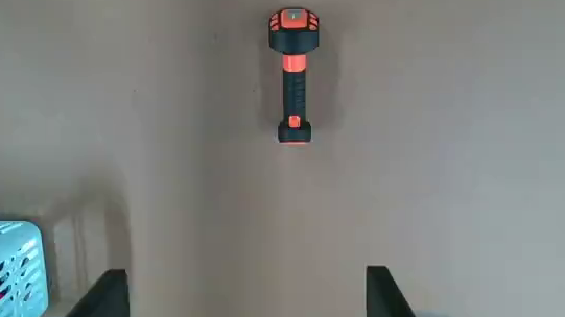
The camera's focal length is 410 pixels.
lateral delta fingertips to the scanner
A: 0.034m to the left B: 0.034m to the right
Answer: B
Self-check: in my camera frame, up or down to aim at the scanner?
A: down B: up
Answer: B
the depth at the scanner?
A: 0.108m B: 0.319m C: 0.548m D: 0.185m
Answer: C
